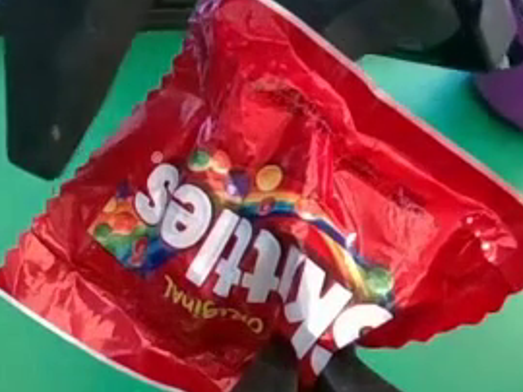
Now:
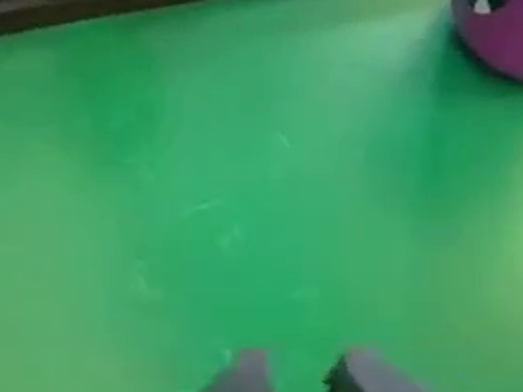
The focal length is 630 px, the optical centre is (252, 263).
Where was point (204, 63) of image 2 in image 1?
hidden
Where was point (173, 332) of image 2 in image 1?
hidden
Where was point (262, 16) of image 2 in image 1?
hidden
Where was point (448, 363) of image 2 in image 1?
[466, 359]
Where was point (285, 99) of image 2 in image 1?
hidden
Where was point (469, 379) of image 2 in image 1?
[484, 374]
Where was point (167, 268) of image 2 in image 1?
hidden
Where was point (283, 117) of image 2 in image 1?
hidden
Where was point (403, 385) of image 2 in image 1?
on the gripper
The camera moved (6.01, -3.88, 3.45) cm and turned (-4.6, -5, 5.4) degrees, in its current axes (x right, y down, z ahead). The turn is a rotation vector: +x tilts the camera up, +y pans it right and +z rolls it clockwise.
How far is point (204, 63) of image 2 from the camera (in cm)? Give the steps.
In image 1: hidden, so can't triangulate
Estimated depth ≈ 40.2 cm
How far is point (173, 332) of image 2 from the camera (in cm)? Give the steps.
In image 1: hidden, so can't triangulate
Estimated depth ≈ 31.7 cm
